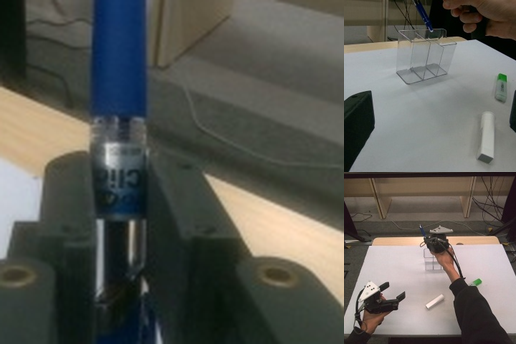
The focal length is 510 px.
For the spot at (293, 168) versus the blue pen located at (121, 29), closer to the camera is the blue pen located at (121, 29).
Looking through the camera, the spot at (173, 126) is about 5.2 ft away.
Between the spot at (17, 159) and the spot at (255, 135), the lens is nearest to the spot at (17, 159).
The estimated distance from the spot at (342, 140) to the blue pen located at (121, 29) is 5.3 ft.
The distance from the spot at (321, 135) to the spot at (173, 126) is 1.4 ft.
